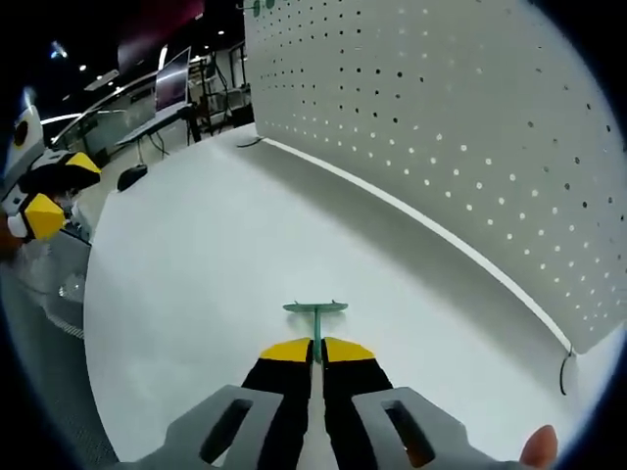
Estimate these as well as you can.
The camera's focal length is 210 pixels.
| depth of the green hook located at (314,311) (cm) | 13.8 |
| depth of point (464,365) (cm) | 10.5 |
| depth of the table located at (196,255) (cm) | 18.8 |
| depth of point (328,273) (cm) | 17.1 |
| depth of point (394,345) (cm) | 12.6 |
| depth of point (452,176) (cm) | 15.8 |
